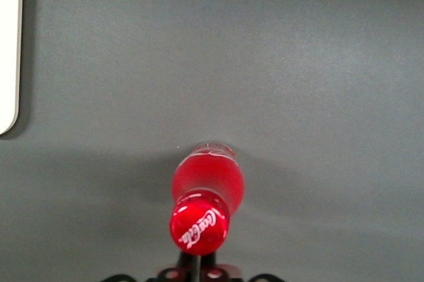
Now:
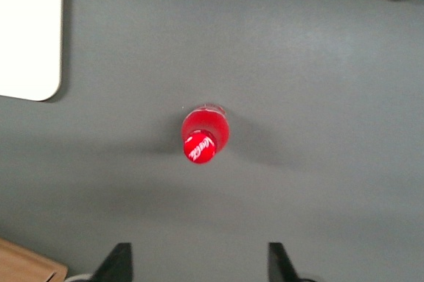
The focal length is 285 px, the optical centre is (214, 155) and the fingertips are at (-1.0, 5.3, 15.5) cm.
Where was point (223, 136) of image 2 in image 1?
[237, 194]
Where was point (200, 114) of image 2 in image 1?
[201, 162]
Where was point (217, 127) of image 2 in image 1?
[227, 182]
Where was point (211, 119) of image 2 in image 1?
[217, 170]
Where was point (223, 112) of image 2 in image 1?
[233, 154]
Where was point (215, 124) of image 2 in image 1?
[224, 177]
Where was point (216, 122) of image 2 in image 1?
[225, 174]
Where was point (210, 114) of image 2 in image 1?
[215, 161]
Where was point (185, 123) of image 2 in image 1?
[178, 175]
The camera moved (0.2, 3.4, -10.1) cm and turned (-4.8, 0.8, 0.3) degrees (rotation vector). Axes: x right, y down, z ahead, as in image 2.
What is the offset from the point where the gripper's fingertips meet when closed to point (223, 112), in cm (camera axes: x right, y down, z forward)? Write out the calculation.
Same point in image 1: (233, 154)
Lens distortion: small
Corrected for the turn = (233, 154) rotated by (4.8, -0.8, -0.3) degrees = (229, 130)
Shift in y = 130 - 112 = 18 px
Pixels from centre = 130 - 155 = -25 px
Depth = (focal length × move down - pixels from centre × move ahead) / shift = (285 × 3.4 - (-25) × (-10.1)) / 18 = (969 - 252.5) / 18 = 716.5 / 18 = 39.8 cm
Right of the camera = (x - centre x) × depth / focal length = (223 - 214) × 39.8 / 285 = 1.3 cm
Down from the camera = (y - centre y) × depth / focal length = (112 - 155) × 39.8 / 285 = -6.0 cm
Offset = (right, down, depth) - fingertips = (1.3, -6.0, 39.8) - (-1.0, 5.3, 15.5) = (2.3, -11.3, 24.3) cm
Would closing now pinch that exact spot? no
